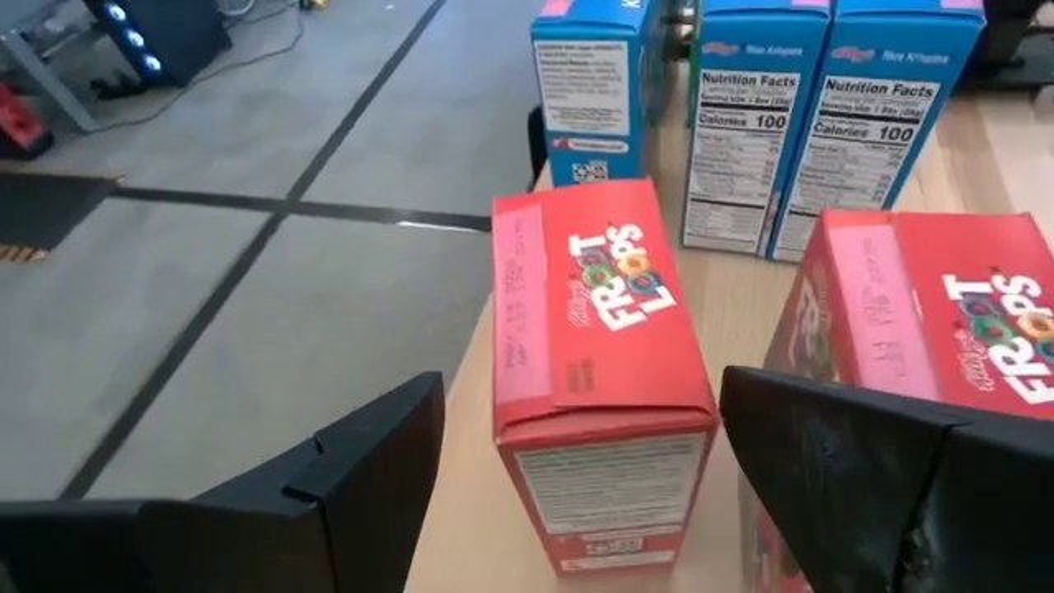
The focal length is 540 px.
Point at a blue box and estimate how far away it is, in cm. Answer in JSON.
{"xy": [763, 35], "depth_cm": 18.9}
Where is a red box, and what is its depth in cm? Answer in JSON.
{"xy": [916, 320], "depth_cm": 10.3}
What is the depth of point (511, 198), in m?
0.141
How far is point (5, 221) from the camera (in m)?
2.135
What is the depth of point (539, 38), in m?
0.208
